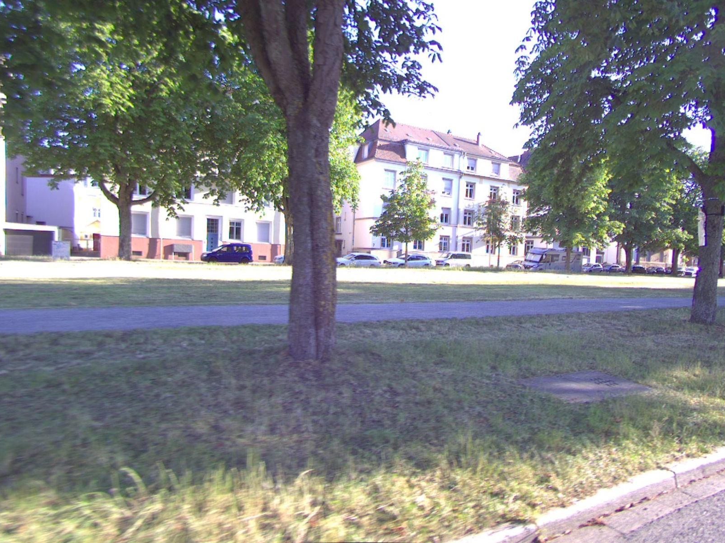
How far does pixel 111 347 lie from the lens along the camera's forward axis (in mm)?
5146

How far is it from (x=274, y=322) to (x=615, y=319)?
23.8 ft

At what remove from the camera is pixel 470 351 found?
6.12 m

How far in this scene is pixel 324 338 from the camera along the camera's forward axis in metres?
5.18

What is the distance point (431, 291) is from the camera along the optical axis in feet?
45.5

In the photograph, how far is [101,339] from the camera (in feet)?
17.7

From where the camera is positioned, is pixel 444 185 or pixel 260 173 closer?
pixel 260 173

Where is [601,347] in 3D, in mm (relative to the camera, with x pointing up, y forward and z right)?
(-1156, 7049, 3792)

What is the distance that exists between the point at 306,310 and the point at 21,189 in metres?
48.9

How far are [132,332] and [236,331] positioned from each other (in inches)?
50.9

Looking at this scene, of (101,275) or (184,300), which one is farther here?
(101,275)

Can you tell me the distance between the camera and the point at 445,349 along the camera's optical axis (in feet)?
20.0

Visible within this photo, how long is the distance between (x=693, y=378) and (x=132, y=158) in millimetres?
24354

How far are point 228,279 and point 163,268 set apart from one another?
647 centimetres

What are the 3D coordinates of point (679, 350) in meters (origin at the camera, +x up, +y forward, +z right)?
(-1.20, 7.00, 5.00)

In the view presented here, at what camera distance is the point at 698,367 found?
611 centimetres

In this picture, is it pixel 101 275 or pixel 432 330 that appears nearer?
pixel 432 330

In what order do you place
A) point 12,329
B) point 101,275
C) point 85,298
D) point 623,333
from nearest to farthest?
point 12,329
point 623,333
point 85,298
point 101,275

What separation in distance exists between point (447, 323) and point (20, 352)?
6049 millimetres

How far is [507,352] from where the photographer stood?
6138 millimetres

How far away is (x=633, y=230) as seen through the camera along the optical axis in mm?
48207

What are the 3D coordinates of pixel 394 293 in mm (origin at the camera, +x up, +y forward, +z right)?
(-613, 12740, 911)

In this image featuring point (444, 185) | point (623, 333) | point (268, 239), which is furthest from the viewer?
point (444, 185)
